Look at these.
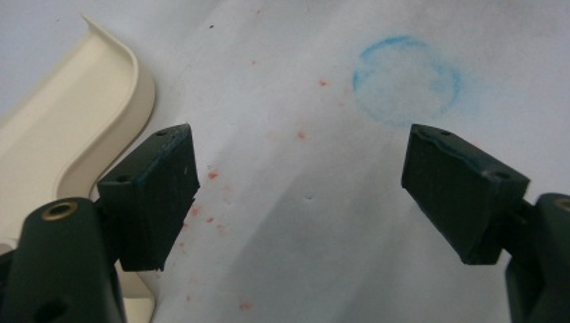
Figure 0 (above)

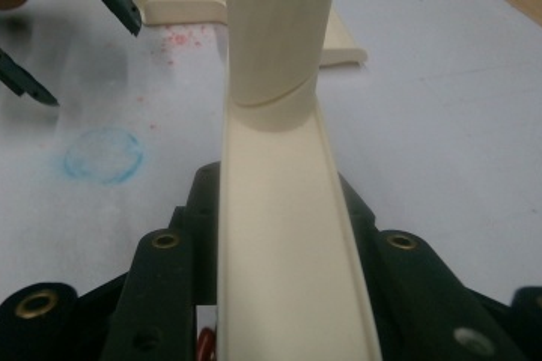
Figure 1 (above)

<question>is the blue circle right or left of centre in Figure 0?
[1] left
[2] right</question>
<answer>2</answer>
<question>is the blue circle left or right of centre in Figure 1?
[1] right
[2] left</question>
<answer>2</answer>
